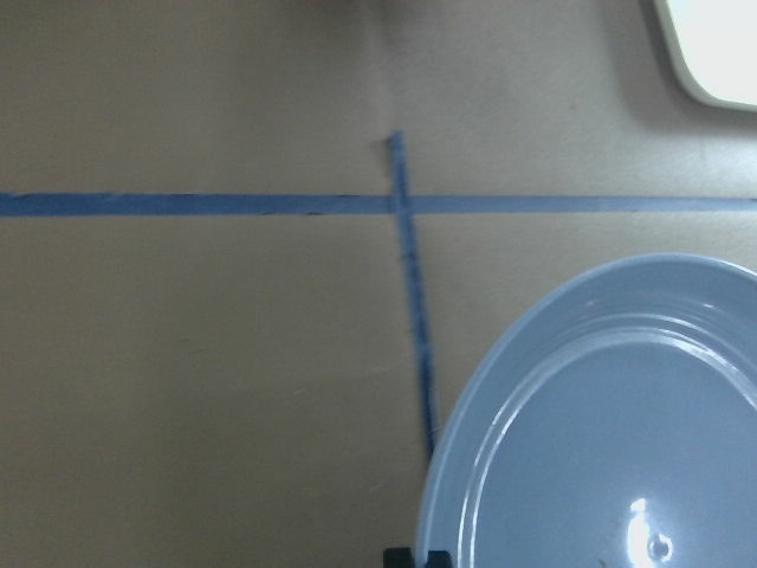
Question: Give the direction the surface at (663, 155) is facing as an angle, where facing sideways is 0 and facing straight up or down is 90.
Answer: approx. 90 deg

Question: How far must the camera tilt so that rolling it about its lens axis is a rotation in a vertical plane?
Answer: approx. 63 deg

